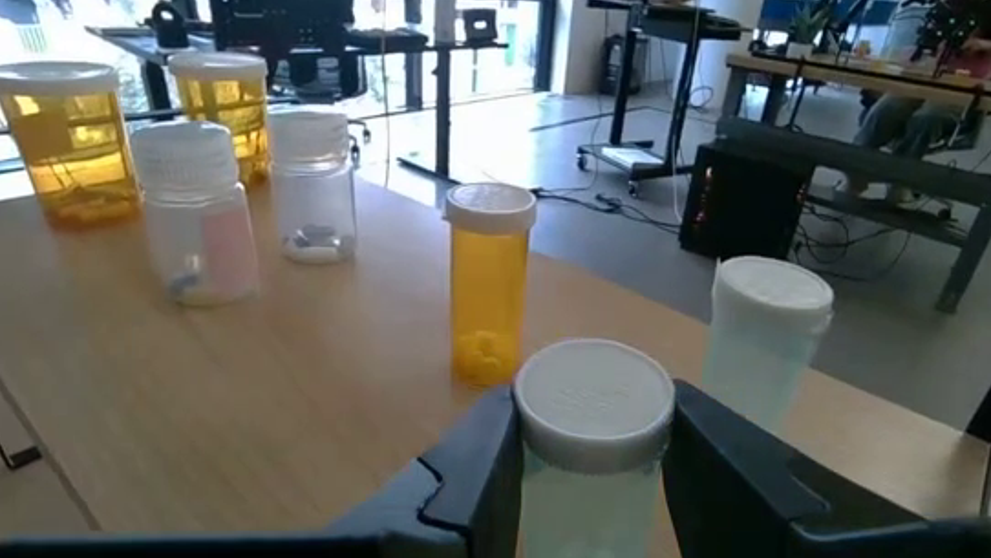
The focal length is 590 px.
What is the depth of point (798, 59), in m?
2.73
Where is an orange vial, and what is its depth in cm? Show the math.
Pixel: (487, 209)
Edges: (450, 285), (523, 285)
Apparent span = 523 − 450 = 73 px
Actual span ≈ 2.2 cm
Depth = focal length × actual span / apparent span = 590 × 2.2 / 73 = 17.8 cm
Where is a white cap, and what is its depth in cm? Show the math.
Pixel: (593, 388)
Edges: (518, 406), (673, 406)
Apparent span = 673 − 518 = 155 px
Actual span ≈ 2.4 cm
Depth = focal length × actual span / apparent span = 590 × 2.4 / 155 = 9.1 cm
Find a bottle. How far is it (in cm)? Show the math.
Pixel: (313, 176)
Edges: (308, 105), (317, 262)
Apparent span = √((317 − 308)² + (262 − 105)²) = 157 px
Actual span ≈ 6.4 cm
Depth = focal length × actual span / apparent span = 590 × 6.4 / 157 = 24.1 cm
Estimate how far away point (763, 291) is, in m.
0.13
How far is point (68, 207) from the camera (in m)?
0.26
